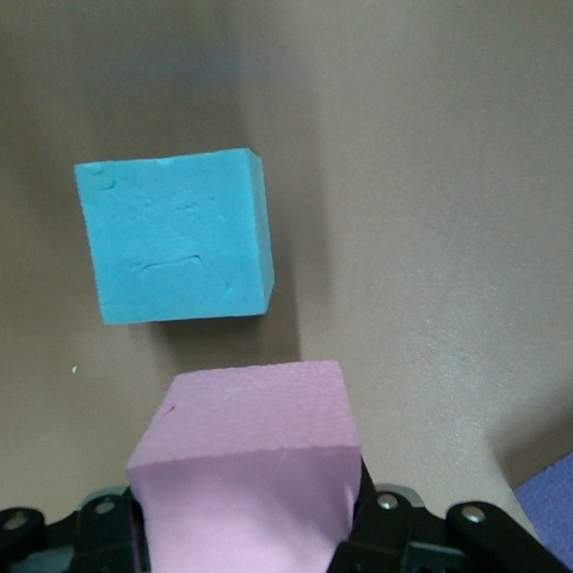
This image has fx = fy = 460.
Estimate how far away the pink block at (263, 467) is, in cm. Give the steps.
True size ≈ 5.9 cm
Edges: (128, 467), (359, 467)
Size in pixels = 359 − 128 = 231 px
Depth = focal length × true size / size in pixels = 460 × 5.9 / 231 = 11.7 cm
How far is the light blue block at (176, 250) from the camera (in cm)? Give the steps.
True size ≈ 5.7 cm
Edges: (168, 157), (183, 318)
Size in pixels = √((183 − 168)² + (318 − 157)²) = 162 px
Depth = focal length × true size / size in pixels = 460 × 5.7 / 162 = 16.2 cm
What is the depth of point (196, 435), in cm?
12.7
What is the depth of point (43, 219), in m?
0.224
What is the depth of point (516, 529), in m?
0.101
